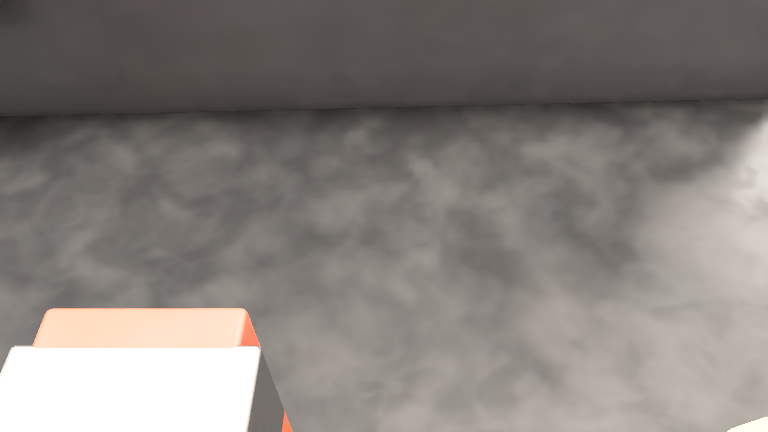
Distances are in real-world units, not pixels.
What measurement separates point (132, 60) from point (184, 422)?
15.90 inches

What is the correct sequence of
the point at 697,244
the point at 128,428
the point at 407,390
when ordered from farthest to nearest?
the point at 697,244, the point at 407,390, the point at 128,428

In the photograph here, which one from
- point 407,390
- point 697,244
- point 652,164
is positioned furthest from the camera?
point 652,164

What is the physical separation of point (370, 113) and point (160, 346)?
37.3 cm

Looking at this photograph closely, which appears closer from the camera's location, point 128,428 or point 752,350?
point 128,428

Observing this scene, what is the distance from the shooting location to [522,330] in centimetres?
42.2

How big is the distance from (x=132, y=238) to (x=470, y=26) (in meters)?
0.267

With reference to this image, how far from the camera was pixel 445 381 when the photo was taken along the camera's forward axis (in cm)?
40.4

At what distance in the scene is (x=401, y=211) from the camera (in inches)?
19.19

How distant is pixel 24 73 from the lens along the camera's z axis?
1.788 feet

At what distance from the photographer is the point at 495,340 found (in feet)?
1.375

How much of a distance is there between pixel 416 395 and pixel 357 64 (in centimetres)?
24.4

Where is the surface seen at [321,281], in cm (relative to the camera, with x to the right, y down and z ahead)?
(-3.9, 4.1, 45.5)

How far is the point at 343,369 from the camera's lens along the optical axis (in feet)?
1.357

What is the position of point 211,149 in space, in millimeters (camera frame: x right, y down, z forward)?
(-127, -49, 540)

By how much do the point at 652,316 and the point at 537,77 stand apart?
0.637 ft

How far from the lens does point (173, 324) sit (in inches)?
8.14

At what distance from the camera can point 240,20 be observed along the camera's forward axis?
501 millimetres

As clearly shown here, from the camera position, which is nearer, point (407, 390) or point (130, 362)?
point (130, 362)

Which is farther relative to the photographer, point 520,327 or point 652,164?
point 652,164

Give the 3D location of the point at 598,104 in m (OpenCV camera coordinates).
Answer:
(0.159, -0.082, 0.543)

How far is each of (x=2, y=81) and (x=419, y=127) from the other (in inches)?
12.40

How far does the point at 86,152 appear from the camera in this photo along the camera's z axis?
54.7cm
